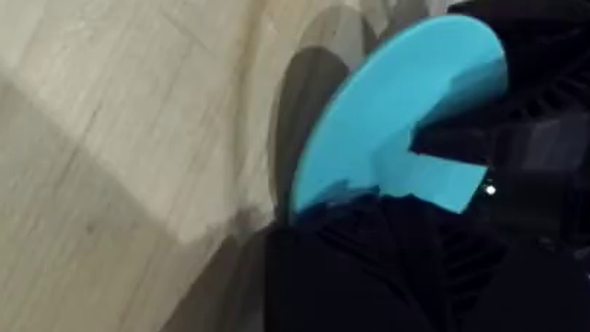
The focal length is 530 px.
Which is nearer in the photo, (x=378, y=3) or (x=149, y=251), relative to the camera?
(x=149, y=251)

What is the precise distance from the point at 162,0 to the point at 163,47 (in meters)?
0.011

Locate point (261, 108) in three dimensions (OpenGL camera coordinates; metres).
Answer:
(-0.011, 0.018, -0.165)

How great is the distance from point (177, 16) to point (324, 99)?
0.276 feet

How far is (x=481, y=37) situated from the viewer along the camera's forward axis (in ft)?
0.618

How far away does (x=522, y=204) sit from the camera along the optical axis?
15.55 inches

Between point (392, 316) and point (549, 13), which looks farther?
point (549, 13)

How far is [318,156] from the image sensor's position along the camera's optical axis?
17.8 centimetres

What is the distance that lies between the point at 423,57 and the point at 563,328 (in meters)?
0.091

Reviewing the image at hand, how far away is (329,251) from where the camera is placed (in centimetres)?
15.5

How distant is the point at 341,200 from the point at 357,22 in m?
0.080

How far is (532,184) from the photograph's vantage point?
0.387 metres

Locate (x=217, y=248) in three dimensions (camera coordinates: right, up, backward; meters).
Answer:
(-0.022, -0.024, -0.152)

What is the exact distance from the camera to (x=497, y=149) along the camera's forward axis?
0.196 m

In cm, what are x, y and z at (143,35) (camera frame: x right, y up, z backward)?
(-3.5, 3.0, -12.0)

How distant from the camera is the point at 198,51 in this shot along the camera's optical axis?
13.7cm

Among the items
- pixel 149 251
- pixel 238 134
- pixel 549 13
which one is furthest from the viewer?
pixel 549 13

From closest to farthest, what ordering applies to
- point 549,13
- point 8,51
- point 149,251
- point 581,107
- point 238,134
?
point 8,51 → point 149,251 → point 238,134 → point 581,107 → point 549,13

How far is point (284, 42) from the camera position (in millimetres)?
174

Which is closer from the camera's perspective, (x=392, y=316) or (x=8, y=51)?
(x=8, y=51)

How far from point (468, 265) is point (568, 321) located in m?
0.028

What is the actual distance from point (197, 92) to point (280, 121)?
0.037m

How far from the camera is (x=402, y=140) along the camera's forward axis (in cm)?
19.4
